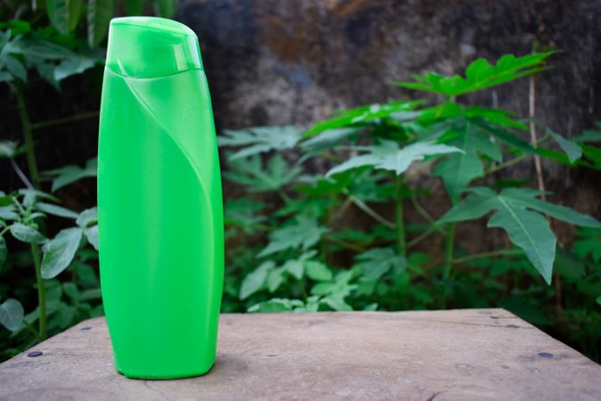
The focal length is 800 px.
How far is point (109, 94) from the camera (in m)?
0.472
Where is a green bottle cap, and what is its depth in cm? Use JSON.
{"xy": [151, 47], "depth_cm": 46.3}
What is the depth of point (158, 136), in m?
0.466
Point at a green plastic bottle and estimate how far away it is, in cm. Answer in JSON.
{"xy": [159, 201], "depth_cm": 46.8}
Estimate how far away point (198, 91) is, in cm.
47.4
